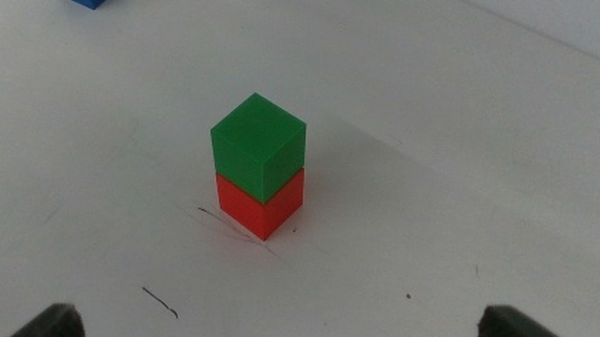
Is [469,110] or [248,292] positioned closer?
[248,292]

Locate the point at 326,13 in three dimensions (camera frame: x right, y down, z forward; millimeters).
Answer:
(28, -168, 708)

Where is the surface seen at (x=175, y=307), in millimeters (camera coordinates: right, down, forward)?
(-95, 107, 484)

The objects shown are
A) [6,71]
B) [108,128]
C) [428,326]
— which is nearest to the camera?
[428,326]

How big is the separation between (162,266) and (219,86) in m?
0.208

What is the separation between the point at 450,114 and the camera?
61.7 centimetres

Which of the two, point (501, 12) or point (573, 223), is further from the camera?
point (501, 12)

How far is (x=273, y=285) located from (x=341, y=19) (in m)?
0.329

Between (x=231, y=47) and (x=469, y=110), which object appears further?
(x=231, y=47)

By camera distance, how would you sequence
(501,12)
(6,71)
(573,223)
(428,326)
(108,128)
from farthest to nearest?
(501,12) → (6,71) → (108,128) → (573,223) → (428,326)

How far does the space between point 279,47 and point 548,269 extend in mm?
331

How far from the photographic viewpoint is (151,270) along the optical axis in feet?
1.648

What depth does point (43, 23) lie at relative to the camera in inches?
27.15

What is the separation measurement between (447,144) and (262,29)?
0.235m

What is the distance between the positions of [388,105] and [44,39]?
14.56 inches

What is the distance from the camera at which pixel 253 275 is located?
50.4 centimetres

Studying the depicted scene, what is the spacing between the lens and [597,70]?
0.658 meters

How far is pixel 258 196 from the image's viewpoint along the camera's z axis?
1.564 ft

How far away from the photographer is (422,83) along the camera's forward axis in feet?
2.110

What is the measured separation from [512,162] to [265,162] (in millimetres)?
253

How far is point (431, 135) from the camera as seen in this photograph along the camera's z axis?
1.969ft

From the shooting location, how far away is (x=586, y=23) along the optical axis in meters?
0.660

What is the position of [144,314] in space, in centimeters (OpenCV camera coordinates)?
(-11.8, 11.2, 47.9)
